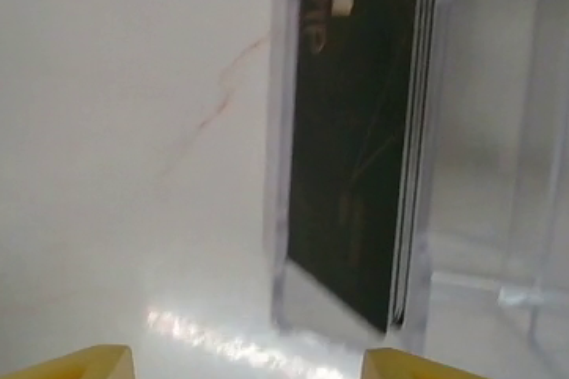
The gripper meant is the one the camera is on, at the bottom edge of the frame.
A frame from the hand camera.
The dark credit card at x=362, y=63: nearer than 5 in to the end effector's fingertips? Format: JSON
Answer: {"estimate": true}
